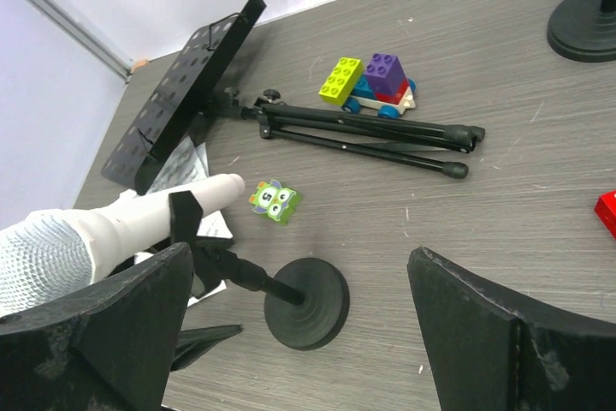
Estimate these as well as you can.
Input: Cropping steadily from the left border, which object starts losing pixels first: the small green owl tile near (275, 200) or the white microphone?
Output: the white microphone
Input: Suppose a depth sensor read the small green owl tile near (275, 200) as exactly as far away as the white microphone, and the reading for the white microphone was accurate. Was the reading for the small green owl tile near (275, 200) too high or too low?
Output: too low
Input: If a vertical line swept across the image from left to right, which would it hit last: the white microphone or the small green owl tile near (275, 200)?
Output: the small green owl tile
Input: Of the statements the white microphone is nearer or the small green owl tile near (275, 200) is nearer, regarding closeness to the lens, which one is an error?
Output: the small green owl tile is nearer
